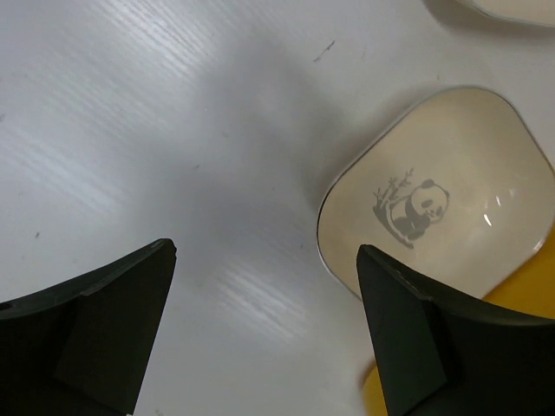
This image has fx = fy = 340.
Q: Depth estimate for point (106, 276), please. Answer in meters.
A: 0.099 metres
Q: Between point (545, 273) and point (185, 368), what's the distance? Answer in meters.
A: 0.264 metres
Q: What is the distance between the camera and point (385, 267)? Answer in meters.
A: 0.111 metres
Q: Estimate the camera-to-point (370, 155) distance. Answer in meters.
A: 0.223 metres
